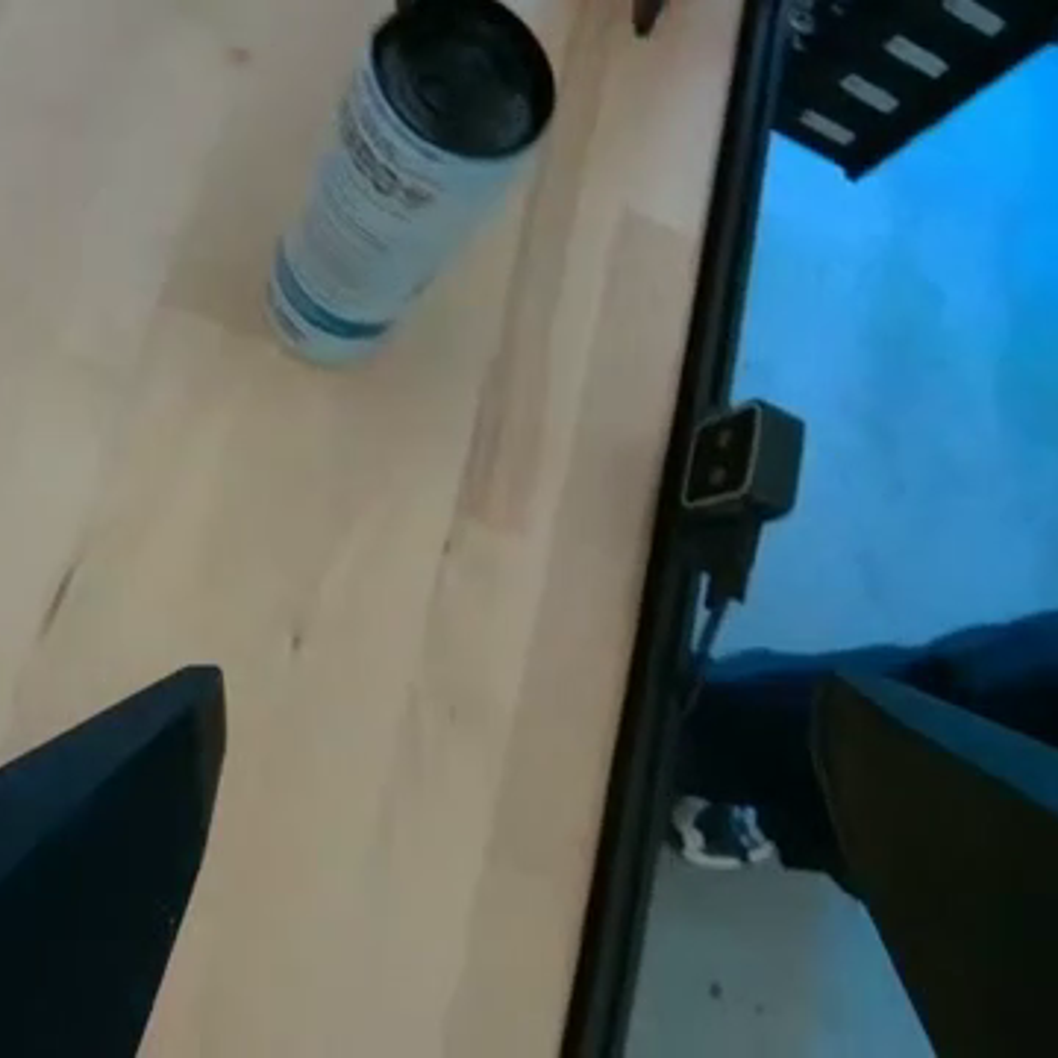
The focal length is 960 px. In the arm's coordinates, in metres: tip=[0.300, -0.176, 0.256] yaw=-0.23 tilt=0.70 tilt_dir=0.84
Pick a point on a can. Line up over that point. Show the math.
Can: at (448, 107)
Where the gripper would land: (180, 760)
Offset right in the picture: about 0.040 m
Offset up in the picture: about 0.171 m
Picture right, in the arm's axes = (cos(yaw), sin(yaw)) = (cos(-0.23), sin(-0.23)) = (0.974, -0.228)
Picture up, in the arm's axes = (-sin(yaw), cos(yaw)) = (0.228, 0.974)
Move = offset right * picture right + offset up * picture up = 0.040 * (0.974, -0.228) + 0.171 * (0.228, 0.974) = (0.078, 0.157) m
Target = tip + move = (0.300, -0.176) + (0.078, 0.157) = (0.378, -0.019) m
Length of the move = sqrt(0.078^2 + 0.157^2) = 0.175 m
Already lined up (within 0.02 m)? 0.175 >= 0.02, so no
